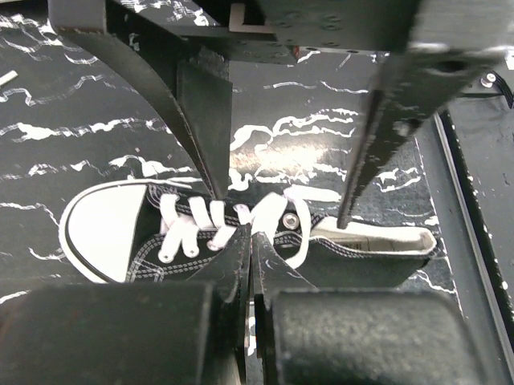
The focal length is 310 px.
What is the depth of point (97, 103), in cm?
28.9
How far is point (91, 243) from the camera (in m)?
0.21
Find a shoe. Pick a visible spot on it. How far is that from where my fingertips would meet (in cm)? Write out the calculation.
Where the fingertips would meet: pixel (254, 236), depth ≈ 14.9 cm
Shoe: pixel (143, 228), depth ≈ 20.8 cm
Forward = object depth - fingertip depth = 20.8 - 14.9 = 5.9 cm
Right of the fingertips ≈ -7.5 cm
Down from the fingertips ≈ 0.3 cm
Straight-line distance = √(forward² + right² + down²) = √(5.9² + (-7.5)² + 0.3²) = 9.5 cm
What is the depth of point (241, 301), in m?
0.07
